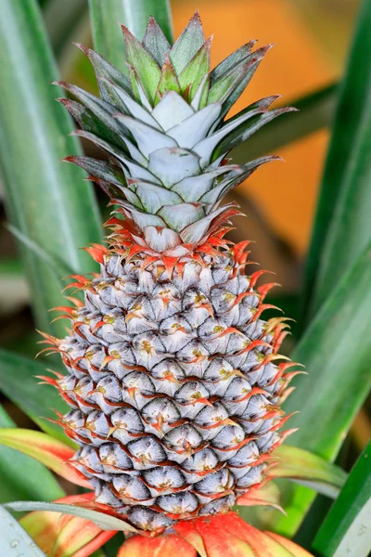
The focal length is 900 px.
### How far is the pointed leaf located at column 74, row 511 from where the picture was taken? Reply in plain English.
Estimated at 36.8 centimetres.

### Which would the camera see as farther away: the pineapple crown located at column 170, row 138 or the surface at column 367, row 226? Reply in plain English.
the surface at column 367, row 226

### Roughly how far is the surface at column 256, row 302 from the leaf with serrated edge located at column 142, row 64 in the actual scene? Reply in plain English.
roughly 11.7 centimetres

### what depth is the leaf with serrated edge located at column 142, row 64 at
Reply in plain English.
38.9 centimetres.

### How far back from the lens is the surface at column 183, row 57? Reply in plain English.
Close to 39.1 centimetres.

